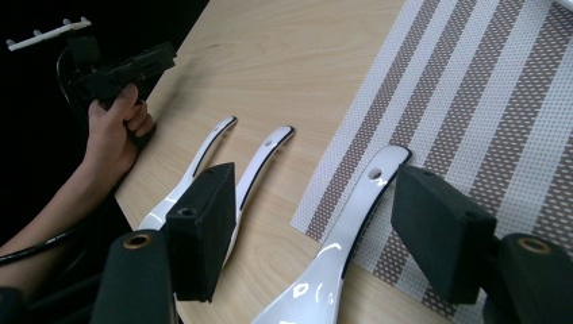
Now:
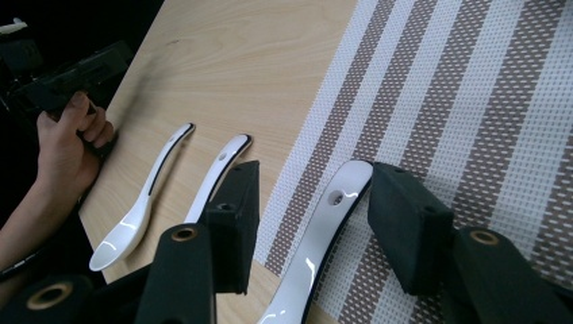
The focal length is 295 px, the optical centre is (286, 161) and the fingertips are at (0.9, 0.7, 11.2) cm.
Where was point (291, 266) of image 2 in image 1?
[331, 233]
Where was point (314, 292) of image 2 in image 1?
[352, 253]
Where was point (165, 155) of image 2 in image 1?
[209, 144]
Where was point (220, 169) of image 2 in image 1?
[265, 156]
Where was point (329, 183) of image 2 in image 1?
[367, 165]
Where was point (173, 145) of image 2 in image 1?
[217, 134]
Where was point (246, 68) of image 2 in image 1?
[289, 70]
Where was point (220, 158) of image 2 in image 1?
[266, 145]
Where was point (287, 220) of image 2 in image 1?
[328, 195]
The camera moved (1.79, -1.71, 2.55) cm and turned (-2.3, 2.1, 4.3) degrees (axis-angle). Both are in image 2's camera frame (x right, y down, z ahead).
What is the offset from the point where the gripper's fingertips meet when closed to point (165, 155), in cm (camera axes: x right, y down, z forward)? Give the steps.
In image 1: (209, 144)
Lens distortion: small
Without the rotation = (209, 144) rotated by (2.3, -2.1, -4.3) degrees = (196, 138)
Shift in x = 196 − 165 = 31 px
Pixels from centre = 196 − 286 = -90 px
Depth = (focal length × move right − pixels from centre × move ahead) ÷ shift = (295 × 1.79 − (-90) × 2.55) ÷ 31 = (528.05 − (-229.5)) ÷ 31 = 757.55 ÷ 31 = 24.4 cm
Right of the camera = (x − centre x) × depth ÷ focal length = (165 − 286) × 24.4 ÷ 295 = -10.0 cm
Down from the camera = (y − centre y) × depth ÷ focal length = (155 − 161) × 24.4 ÷ 295 = -0.5 cm
From the fingertips = (right, down, depth) − fingertips = (-10.0, -0.5, 24.4) − (0.9, 0.7, 11.2) = (-10.9, -1.2, 13.2) cm
Between the fingers? no
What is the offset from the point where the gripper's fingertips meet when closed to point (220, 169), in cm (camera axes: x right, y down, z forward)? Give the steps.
In image 1: (265, 156)
Lens distortion: small
Without the rotation = (265, 156) rotated by (2.3, -2.1, -4.3) degrees = (253, 146)
Shift in x = 253 − 220 = 33 px
Pixels from centre = 253 − 286 = -33 px
Depth = (focal length × move right − pixels from centre × move ahead) ÷ shift = (295 × 1.79 − (-33) × 2.55) ÷ 33 = (528.05 − (-84.15)) ÷ 33 = 612.2 ÷ 33 = 18.6 cm
Right of the camera = (x − centre x) × depth ÷ focal length = (220 − 286) × 18.6 ÷ 295 = -4.2 cm
Down from the camera = (y − centre y) × depth ÷ focal length = (169 − 161) × 18.6 ÷ 295 = 0.5 cm
From the fingertips = (right, down, depth) − fingertips = (-4.2, 0.5, 18.6) − (0.9, 0.7, 11.2) = (-5.1, -0.2, 7.4) cm
Between the fingers? no
